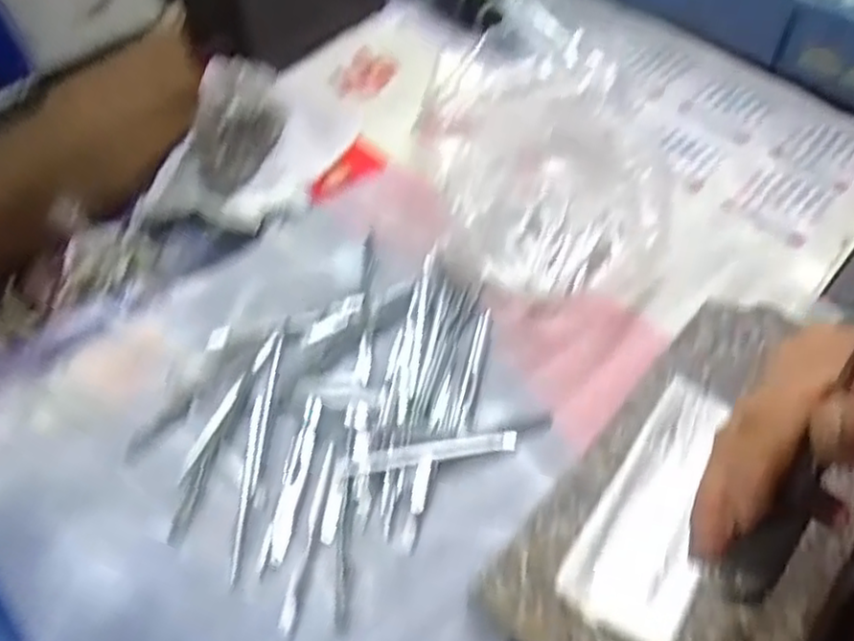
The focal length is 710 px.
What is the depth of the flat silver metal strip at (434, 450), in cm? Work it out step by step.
Opposite edges: (350, 466), (517, 438)
Physical size ≈ 9.4 cm
Size in pixels = √((517 - 350)² + (466 - 438)²) = 169 px
Distance = focal length × physical size / size in pixels = 710 × 9.4 / 169 = 39.5 cm
